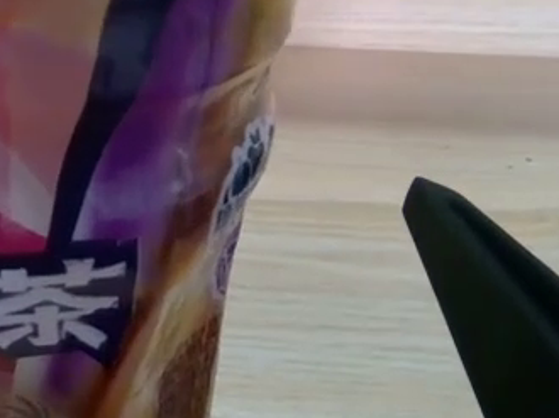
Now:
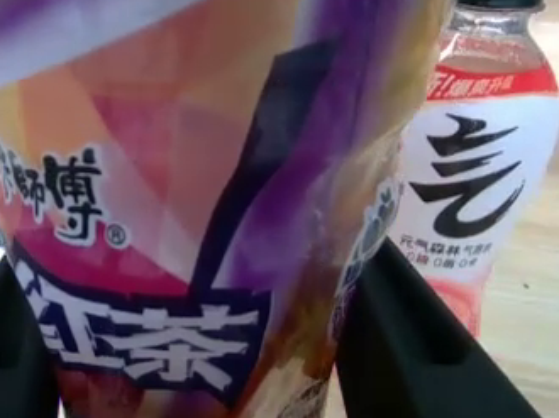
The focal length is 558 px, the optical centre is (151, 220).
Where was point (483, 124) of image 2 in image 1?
out of view
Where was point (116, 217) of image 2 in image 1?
moved
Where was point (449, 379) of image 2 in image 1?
on the gripper
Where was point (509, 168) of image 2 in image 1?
out of view
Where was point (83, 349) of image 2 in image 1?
on the gripper
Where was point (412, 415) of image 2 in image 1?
on the gripper
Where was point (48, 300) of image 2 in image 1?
on the gripper
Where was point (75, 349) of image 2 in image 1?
on the gripper
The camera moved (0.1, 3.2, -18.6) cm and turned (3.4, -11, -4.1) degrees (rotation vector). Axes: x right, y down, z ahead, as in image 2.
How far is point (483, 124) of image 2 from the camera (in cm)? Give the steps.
In image 1: out of view, so can't triangulate
Estimated depth ≈ 19.4 cm
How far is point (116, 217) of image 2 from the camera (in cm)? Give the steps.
In image 1: it moved, so can't triangulate
Estimated depth ≈ 6.5 cm
